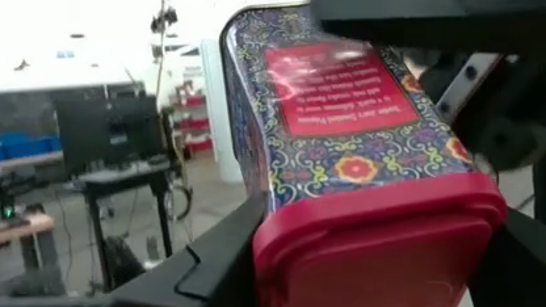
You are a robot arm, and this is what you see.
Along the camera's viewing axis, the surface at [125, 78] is 179.1 inches out.
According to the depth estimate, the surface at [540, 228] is 3.1 inches from the camera.
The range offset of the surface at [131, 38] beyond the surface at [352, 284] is 174.0 inches.
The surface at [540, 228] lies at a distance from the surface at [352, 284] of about 1.5 inches.
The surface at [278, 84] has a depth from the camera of 3.9 inches.
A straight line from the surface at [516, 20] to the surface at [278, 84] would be 2.3 inches long.
